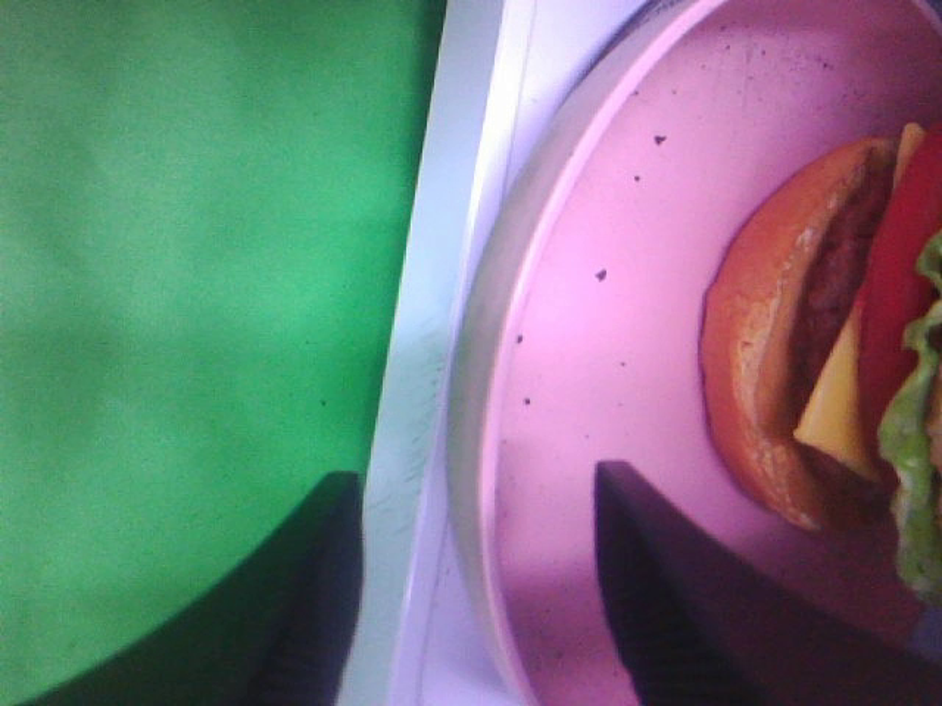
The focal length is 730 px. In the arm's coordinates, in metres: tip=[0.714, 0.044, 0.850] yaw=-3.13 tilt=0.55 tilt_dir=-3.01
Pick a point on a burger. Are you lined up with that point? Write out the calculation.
Burger: pixel (839, 322)
Spot straight below the gripper: (284, 376)
Error right in the image: about 0.097 m
Error up in the image: about 0.025 m
Image right, in the arm's axes = (cos(yaw), sin(yaw)) = (cos(-3.13), sin(-3.13)) = (-1.000, -0.012)
Image up, in the arm's axes = (-sin(yaw), cos(yaw)) = (0.012, -1.000)
Move = error right * image right + error up * image up = 0.097 * (-1.000, -0.012) + 0.025 * (0.012, -1.000) = (-0.097, -0.026) m
Goal = tip + move = (0.714, 0.044) + (-0.097, -0.026) = (0.617, 0.018) m
Distance to move = sqrt((-0.097)^2 + (-0.026)^2) = 0.100 m
Lined up (within 0.02 m)? 0.100 >= 0.02, so no
